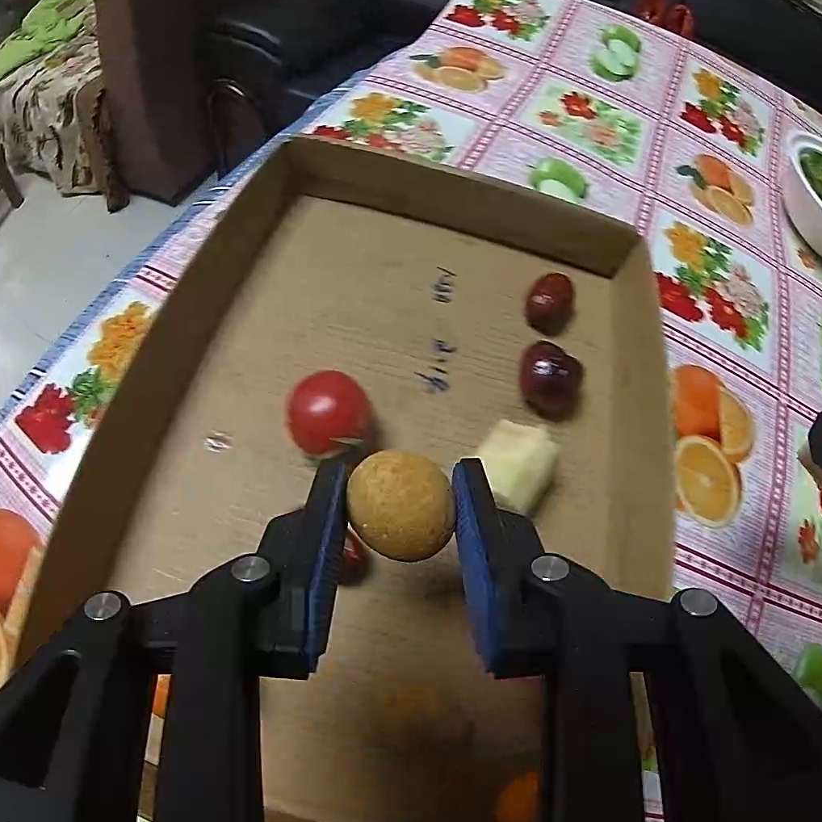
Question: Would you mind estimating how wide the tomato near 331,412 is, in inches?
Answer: roughly 1.2 inches

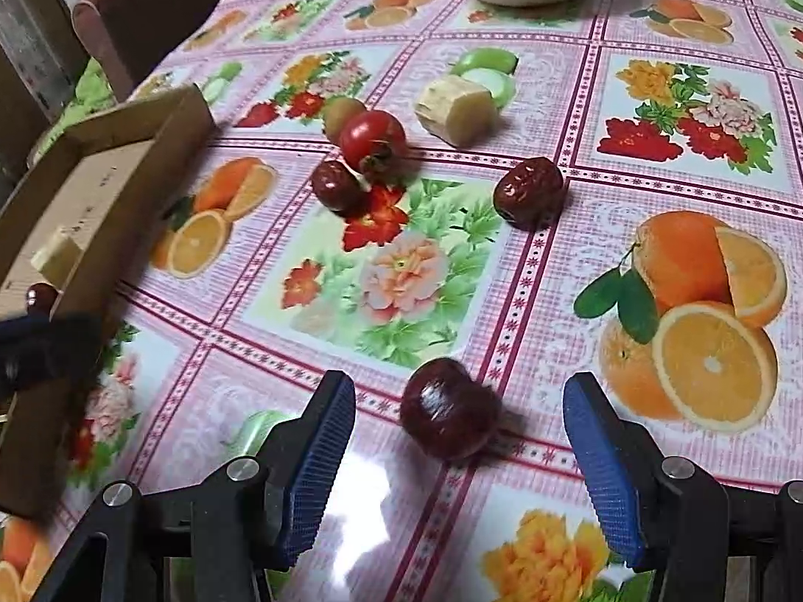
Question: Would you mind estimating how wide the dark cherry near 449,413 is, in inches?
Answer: roughly 1.1 inches

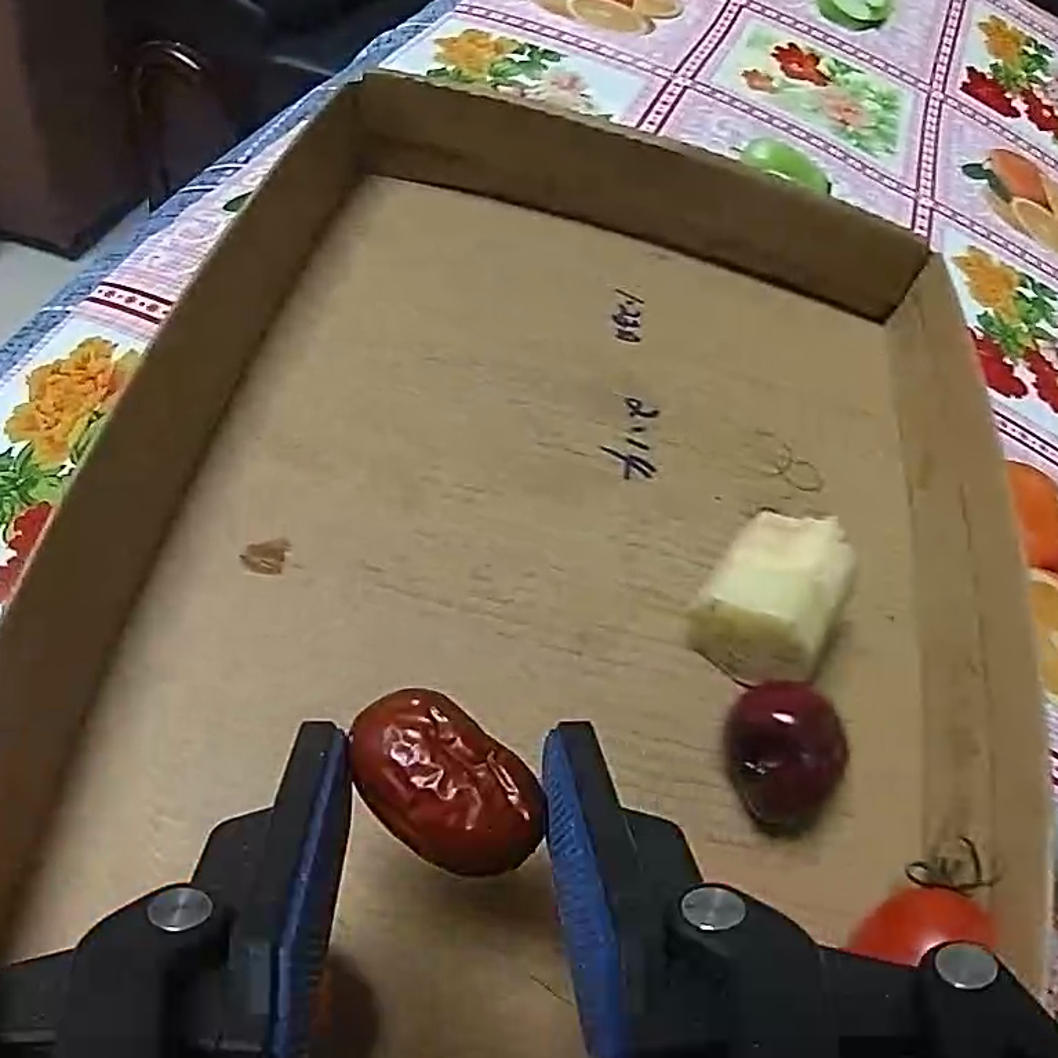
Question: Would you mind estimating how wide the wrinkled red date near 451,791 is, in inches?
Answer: roughly 0.8 inches

